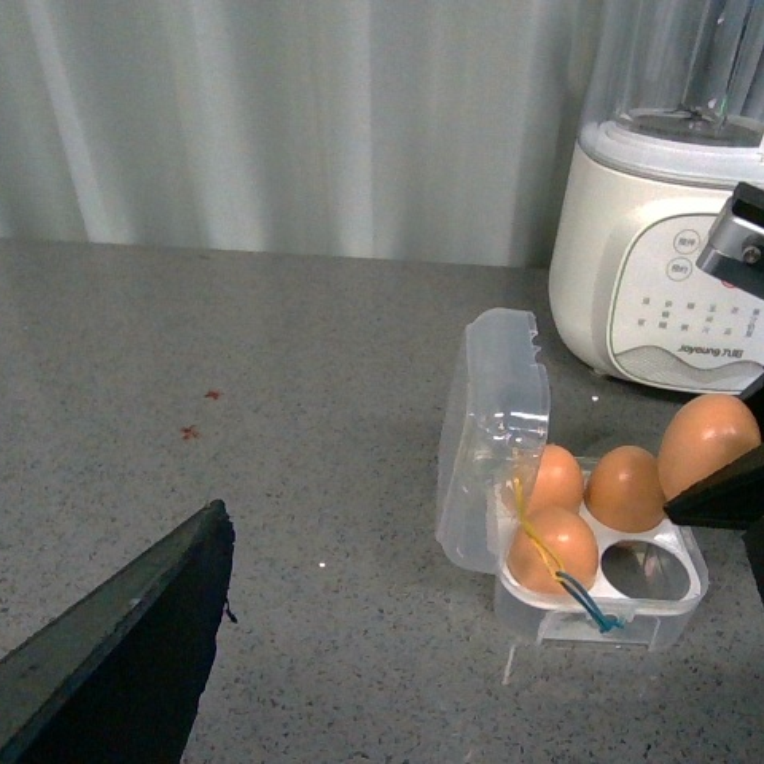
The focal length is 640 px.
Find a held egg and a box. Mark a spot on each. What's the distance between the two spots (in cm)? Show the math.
Held egg: pixel (710, 446), depth ~ 26.3 cm
Box: pixel (562, 613), depth ~ 28.7 cm
Difference across the image ~ 9.6 cm
Depth difference = 28.7 - 26.3 = 2.4 cm
Total distance = sqrt(difference across the image**2 + depth difference**2) = sqrt(9.6**2 + 2.4**2) = 9.9 cm
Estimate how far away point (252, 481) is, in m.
0.389
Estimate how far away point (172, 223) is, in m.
0.694
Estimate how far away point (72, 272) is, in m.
0.659
